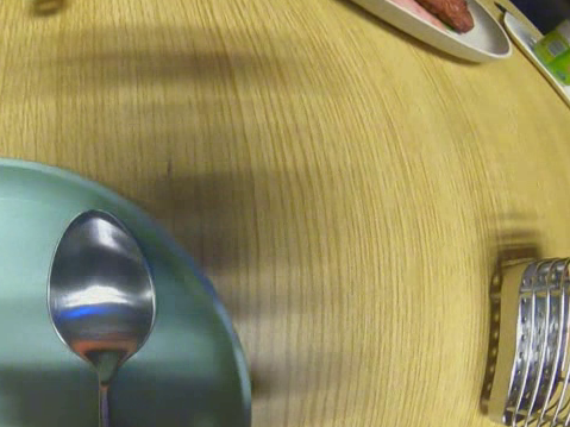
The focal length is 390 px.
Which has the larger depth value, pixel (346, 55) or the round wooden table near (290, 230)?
pixel (346, 55)

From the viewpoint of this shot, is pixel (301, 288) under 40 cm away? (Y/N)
Y

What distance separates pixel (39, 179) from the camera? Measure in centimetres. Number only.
13.2

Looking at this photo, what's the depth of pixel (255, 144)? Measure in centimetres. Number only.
19.2

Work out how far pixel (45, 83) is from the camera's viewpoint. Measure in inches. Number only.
6.8

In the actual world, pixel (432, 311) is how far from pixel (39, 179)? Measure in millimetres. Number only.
206

